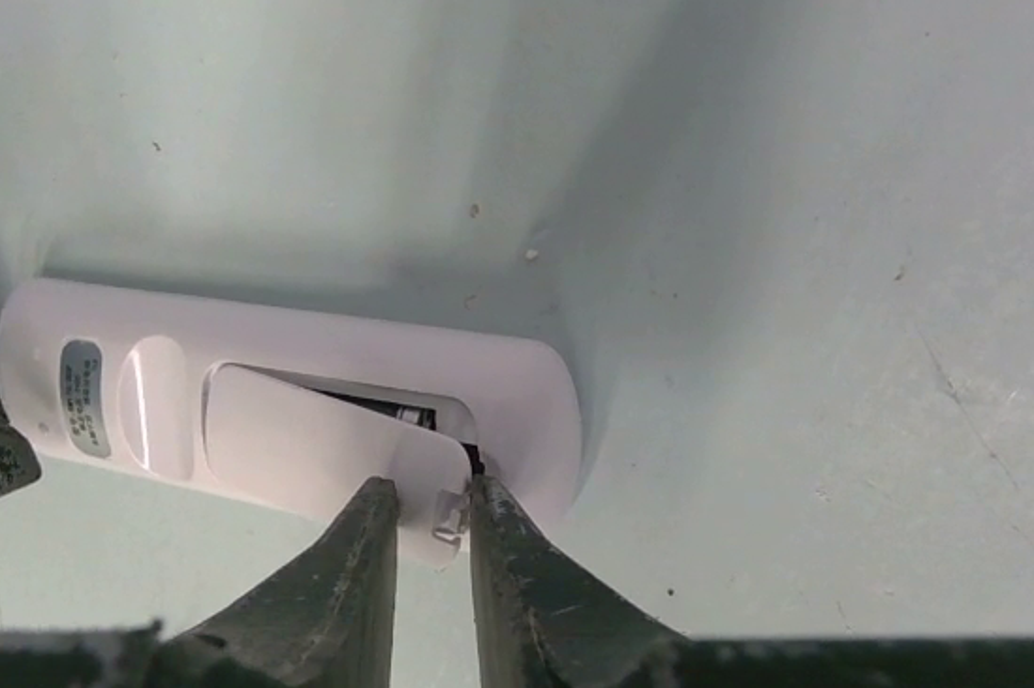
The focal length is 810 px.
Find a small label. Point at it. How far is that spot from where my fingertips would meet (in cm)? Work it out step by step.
Where the fingertips would meet: at (432, 495), depth ≈ 14.9 cm
Small label: at (81, 356), depth ≈ 18.0 cm
Ahead = object depth - fingertip depth = 18.0 - 14.9 = 3.1 cm
Right of the fingertips ≈ -7.9 cm
Down from the fingertips ≈ -2.7 cm
Total distance = √(ahead² + right² + down²) = √(3.1² + (-7.9)² + (-2.7)²) = 8.9 cm
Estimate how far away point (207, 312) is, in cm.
17.5
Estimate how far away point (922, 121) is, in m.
0.128
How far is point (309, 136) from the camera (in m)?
0.168
